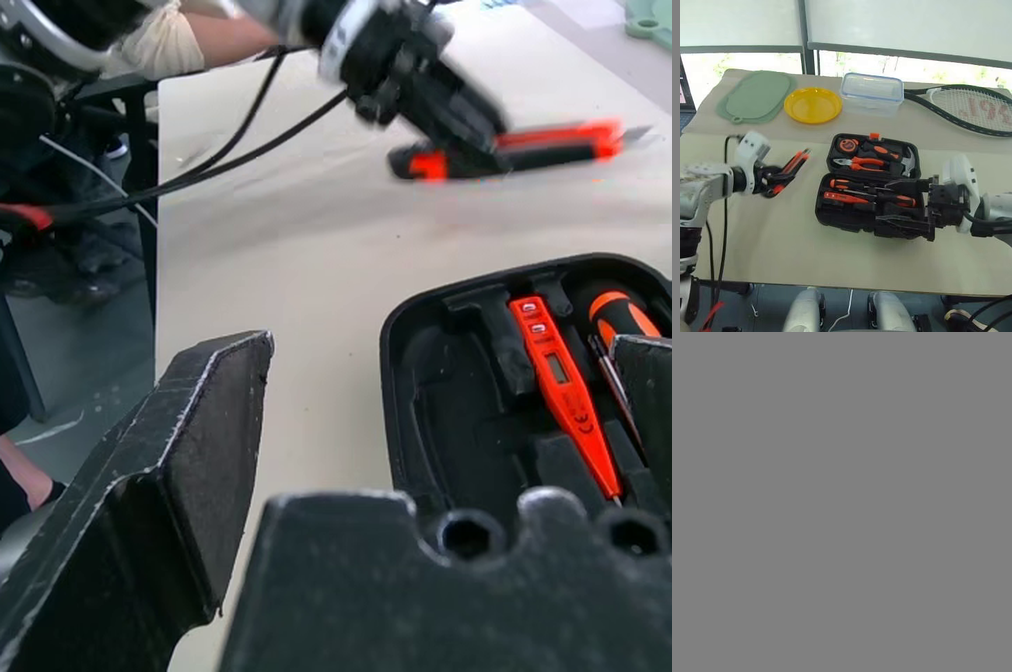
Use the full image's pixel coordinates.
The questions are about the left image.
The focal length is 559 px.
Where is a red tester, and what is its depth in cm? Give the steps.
Position in the image: (562, 392)
Endpoints: (547, 406), (586, 388)
Span in the image = √((586 − 547)² + (406 − 388)²) = 43 px
Physical span ≈ 1.8 cm
Distance from the camera = focal length × physical span ÷ span in the image = 559 × 1.8 ÷ 43 = 23.4 cm
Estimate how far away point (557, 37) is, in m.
0.540
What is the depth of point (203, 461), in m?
0.067
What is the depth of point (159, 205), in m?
0.404
